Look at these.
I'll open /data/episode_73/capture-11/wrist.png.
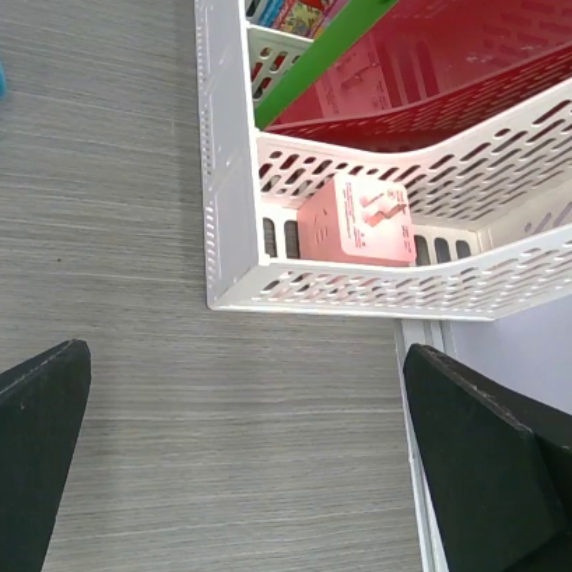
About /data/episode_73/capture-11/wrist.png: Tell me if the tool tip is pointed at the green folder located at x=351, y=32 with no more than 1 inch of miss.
No.
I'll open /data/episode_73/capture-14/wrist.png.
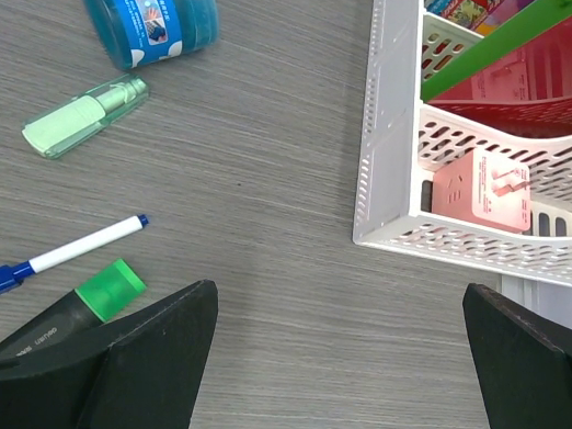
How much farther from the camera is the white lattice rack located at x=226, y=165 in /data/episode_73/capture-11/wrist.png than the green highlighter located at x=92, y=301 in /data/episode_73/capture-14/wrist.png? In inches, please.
3.9 inches.
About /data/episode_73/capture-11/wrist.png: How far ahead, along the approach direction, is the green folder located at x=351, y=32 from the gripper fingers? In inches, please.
6.4 inches.
